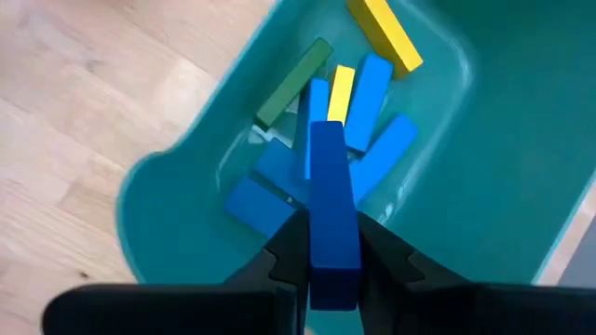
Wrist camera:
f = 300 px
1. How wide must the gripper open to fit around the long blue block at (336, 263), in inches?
About 0.5 in
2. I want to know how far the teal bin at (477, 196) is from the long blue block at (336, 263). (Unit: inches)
About 6.8 in
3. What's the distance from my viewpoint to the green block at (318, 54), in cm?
About 22.4 cm
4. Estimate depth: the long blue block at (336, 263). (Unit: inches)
About 3.0 in
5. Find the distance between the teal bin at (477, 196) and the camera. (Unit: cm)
About 20.9 cm
